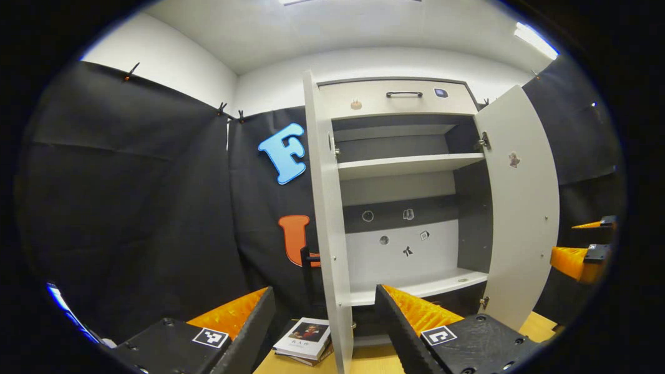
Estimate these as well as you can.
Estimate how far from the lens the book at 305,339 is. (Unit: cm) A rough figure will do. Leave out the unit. 51
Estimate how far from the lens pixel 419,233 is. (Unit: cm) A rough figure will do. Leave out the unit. 68
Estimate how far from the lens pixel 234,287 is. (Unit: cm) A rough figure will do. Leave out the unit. 74
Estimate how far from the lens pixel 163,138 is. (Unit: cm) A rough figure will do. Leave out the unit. 54
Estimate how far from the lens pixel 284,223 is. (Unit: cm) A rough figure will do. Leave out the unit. 91
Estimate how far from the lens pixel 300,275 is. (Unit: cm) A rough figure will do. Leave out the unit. 87
